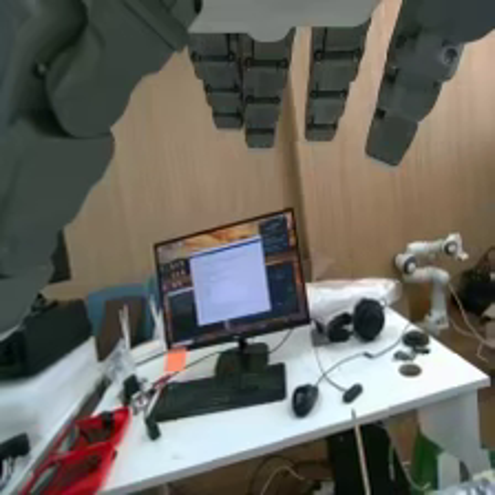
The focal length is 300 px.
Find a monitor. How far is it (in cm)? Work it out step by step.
Pixel: (241, 281)
Opposite edges: (160, 293), (302, 268)
Apparent span = √((302 − 160)² + (293 − 268)²) = 144 px
Physical span ≈ 52.5 cm
Distance from the camera = focal length × physical span ÷ apparent span = 300 × 52.5 ÷ 144 = 109.4 cm
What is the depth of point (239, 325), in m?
1.10
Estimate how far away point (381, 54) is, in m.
2.58
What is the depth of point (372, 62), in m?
2.58
